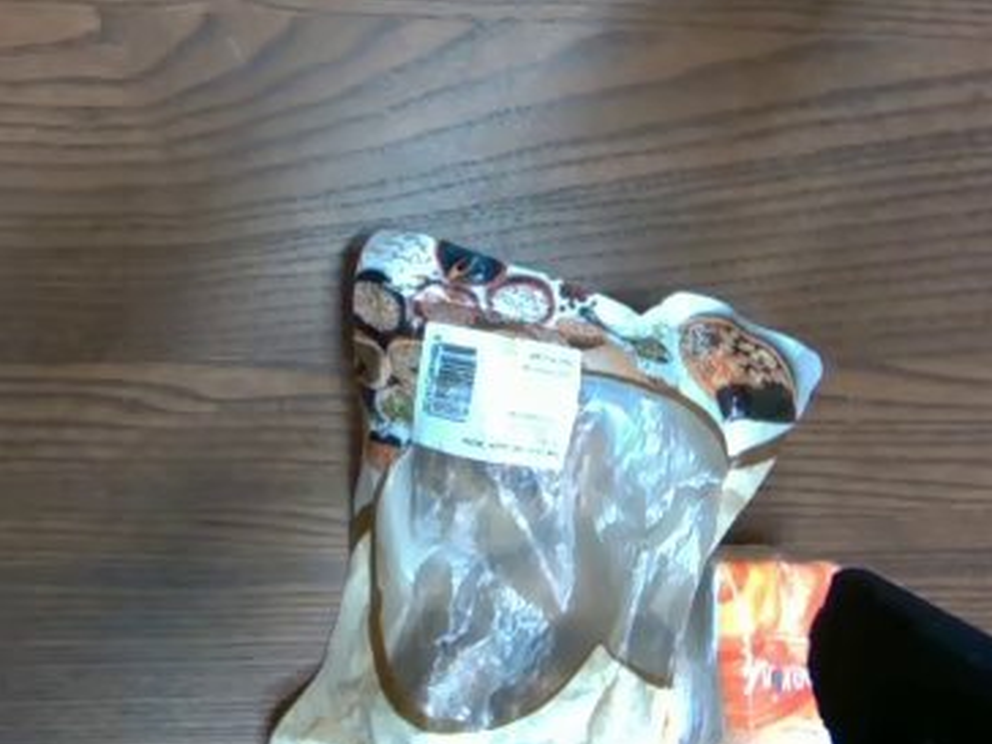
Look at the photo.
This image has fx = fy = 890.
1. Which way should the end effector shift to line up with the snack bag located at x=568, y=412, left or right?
My answer: right.
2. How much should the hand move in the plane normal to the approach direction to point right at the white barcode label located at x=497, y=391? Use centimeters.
It's 3.4 centimeters to the right and 7.3 centimeters down in the gripper's frame.
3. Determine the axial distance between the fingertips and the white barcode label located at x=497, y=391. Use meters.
Approximately 0.160 meters.
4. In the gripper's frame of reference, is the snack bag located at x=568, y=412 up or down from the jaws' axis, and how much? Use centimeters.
For the arm to point straight at the snack bag located at x=568, y=412, its up/down shift in gripper coordinates is 7.9 centimeters down.
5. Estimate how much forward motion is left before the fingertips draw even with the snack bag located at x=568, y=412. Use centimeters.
Estimated 15.7 centimeters.
